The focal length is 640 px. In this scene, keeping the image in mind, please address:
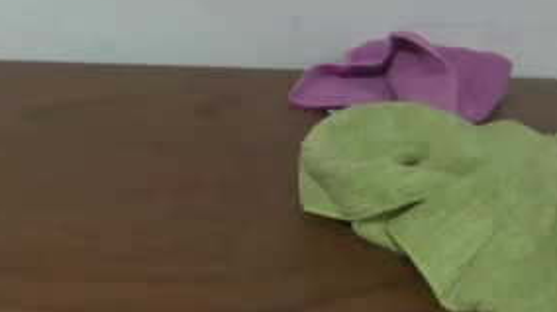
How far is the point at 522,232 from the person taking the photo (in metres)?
0.36

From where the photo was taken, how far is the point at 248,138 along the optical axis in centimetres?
49.9

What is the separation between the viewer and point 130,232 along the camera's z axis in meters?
0.39

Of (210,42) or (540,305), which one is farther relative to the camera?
(210,42)

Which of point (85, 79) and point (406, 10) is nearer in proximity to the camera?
point (85, 79)

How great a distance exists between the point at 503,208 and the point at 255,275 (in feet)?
0.48

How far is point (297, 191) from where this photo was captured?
1.451 feet

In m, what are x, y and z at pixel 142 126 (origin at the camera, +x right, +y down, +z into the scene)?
(-0.108, -0.023, 0.502)

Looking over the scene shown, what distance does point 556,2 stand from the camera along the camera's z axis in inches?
24.24

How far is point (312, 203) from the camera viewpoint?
16.33 inches

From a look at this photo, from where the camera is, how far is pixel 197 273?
0.36 meters

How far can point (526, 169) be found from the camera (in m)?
0.39

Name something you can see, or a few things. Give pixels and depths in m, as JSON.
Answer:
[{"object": "green cloth", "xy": [506, 220], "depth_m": 0.361}]

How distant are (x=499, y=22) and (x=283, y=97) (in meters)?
0.23

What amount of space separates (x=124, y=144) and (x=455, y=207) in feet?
0.82

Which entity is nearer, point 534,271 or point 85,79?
point 534,271

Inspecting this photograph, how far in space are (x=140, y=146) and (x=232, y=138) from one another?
0.233 feet

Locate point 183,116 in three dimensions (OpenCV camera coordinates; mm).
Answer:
(-79, -32, 524)
